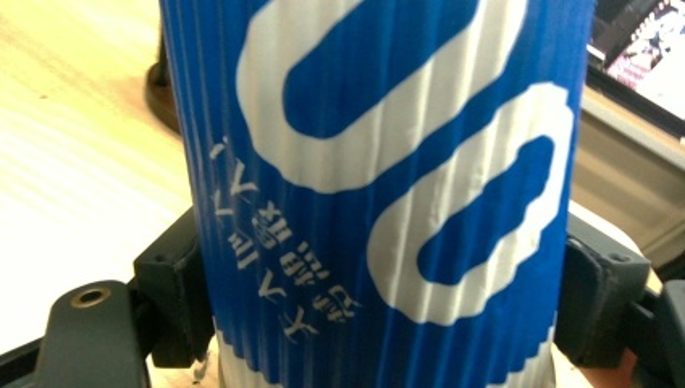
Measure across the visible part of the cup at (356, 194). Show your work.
True size ~ 5.8 cm
Opposite edges: (194, 194), (569, 194)
Size in pixels = 569 - 194 = 375 px
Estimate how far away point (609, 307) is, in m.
0.066
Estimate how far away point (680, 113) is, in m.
1.507
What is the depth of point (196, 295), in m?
0.069
